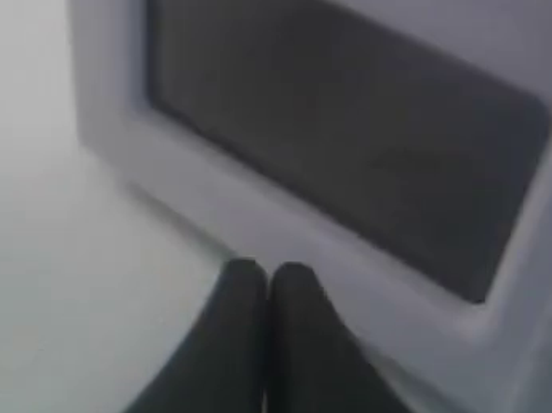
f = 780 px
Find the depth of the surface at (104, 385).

16.8in

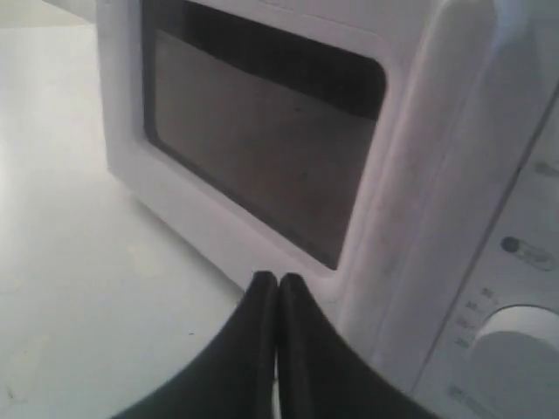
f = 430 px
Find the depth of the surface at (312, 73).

8.3in

